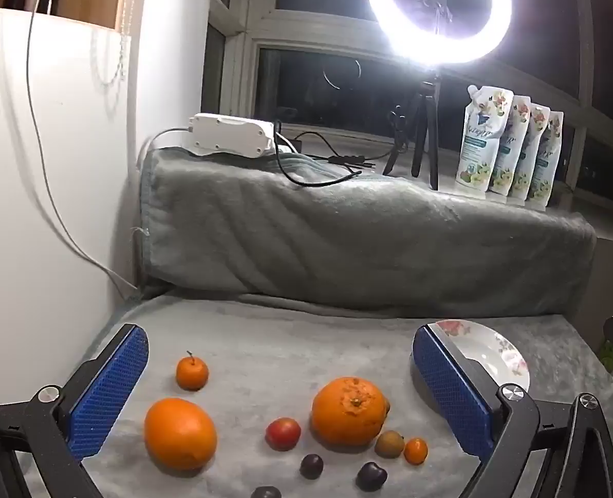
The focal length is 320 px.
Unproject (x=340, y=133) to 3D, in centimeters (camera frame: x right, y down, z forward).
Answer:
(13.4, -43.0, 112.8)

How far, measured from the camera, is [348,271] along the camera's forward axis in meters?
0.45

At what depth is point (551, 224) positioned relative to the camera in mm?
436

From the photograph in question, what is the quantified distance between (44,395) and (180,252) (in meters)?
0.38

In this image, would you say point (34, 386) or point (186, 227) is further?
point (186, 227)

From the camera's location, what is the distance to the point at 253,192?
0.41 m

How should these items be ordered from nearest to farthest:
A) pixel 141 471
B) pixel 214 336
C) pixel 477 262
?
pixel 141 471 → pixel 214 336 → pixel 477 262

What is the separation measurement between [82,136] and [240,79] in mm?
857

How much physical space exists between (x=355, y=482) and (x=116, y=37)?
567 millimetres

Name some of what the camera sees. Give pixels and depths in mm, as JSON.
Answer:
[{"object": "dark plums", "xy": [371, 476], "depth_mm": 227}]

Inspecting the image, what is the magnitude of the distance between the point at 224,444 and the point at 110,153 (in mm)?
373

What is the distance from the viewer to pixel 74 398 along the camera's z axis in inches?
2.43

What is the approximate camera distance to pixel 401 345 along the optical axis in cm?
42.4

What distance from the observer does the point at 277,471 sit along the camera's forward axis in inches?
9.47

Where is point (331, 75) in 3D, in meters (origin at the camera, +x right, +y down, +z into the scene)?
(0.103, -0.647, 1.059)

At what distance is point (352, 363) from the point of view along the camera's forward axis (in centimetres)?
38.8

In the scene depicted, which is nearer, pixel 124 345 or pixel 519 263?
pixel 124 345

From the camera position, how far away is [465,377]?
79mm
